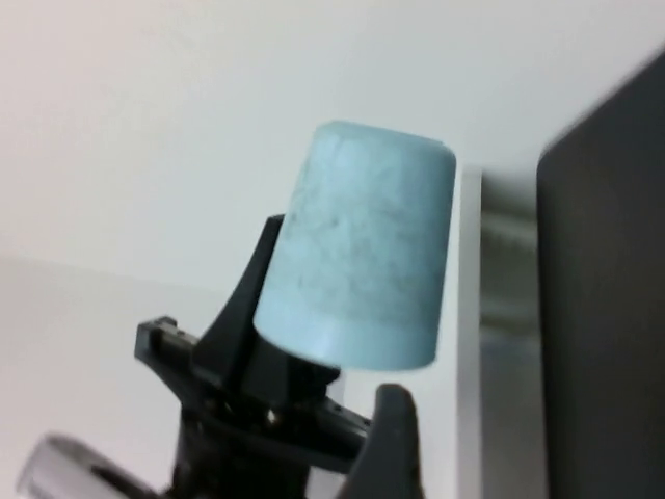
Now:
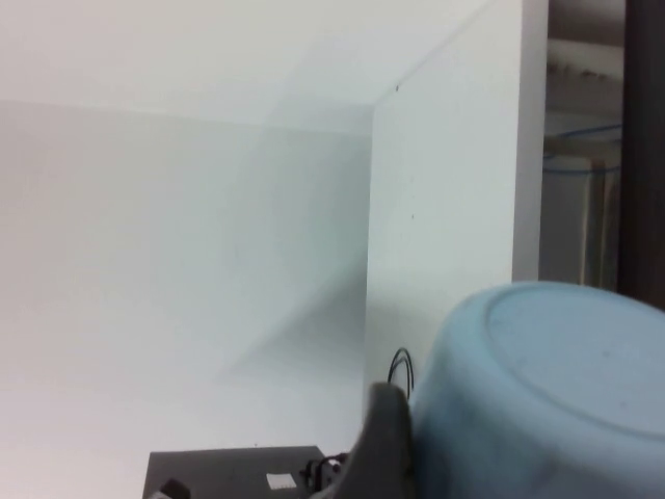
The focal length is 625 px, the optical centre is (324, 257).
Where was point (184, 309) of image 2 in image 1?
[162, 406]
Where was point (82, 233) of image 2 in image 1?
[79, 332]
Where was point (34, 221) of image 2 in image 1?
[39, 320]
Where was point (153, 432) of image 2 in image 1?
out of view
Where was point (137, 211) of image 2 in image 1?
[130, 316]
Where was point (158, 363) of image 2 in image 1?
[133, 456]
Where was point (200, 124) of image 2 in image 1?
[191, 247]
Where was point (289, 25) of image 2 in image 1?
[266, 157]
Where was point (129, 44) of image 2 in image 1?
[141, 169]
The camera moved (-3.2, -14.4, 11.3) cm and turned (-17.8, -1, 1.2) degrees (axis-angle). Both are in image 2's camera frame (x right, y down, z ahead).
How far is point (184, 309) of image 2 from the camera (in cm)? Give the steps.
Match in image 1: (162, 406)
Lens distortion: small
Without the rotation = (162, 406) rotated by (17.8, 1, -1.2) degrees = (179, 212)
Shift in y = 212 − 309 = -97 px
Pixels from centre = 212 − 257 = -45 px
Depth = (focal length × move down − pixels from centre × move ahead) / shift = (625 × (-14.4) − (-45) × 11.3) / (-97) = (-9000 − (-508.5)) / (-97) = -8491.5 / (-97) = 87.5 cm
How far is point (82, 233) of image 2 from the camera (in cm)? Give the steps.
Match in image 1: (79, 332)
Lens distortion: small
Without the rotation = (79, 332) rotated by (17.8, 1, -1.2) degrees = (89, 141)
Shift in y = 141 − 233 = -92 px
Pixels from centre = 141 − 257 = -116 px
Depth = (focal length × move down − pixels from centre × move ahead) / shift = (625 × (-14.4) − (-116) × 11.3) / (-92) = (-9000 − (-1310.8)) / (-92) = -7689.2 / (-92) = 83.6 cm
